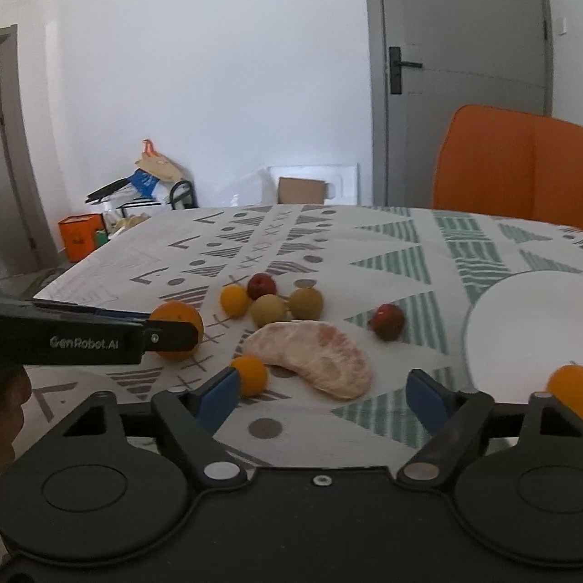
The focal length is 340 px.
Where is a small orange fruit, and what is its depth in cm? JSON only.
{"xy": [253, 372], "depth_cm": 19.3}
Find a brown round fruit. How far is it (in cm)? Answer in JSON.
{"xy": [387, 322], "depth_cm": 22.5}
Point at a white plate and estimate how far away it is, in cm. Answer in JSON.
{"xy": [531, 324], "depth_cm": 20.7}
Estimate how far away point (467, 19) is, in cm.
105.5
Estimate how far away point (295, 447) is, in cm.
16.6
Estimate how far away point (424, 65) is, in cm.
123.3
